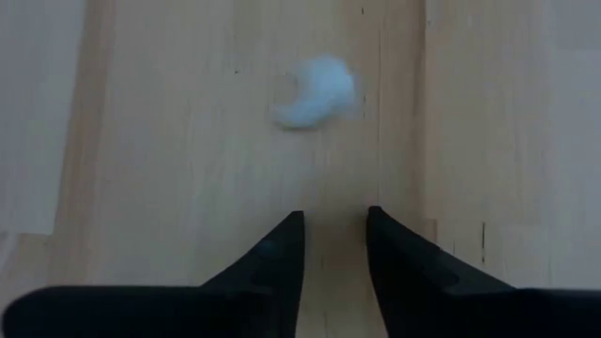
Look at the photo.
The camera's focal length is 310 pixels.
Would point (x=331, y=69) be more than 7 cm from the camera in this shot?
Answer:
Yes
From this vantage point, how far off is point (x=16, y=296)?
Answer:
Around 10.4 cm.
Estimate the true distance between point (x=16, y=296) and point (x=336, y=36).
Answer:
About 14.2 cm.
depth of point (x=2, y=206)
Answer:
Estimated at 10.7 cm.
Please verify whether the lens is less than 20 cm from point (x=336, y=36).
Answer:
Yes
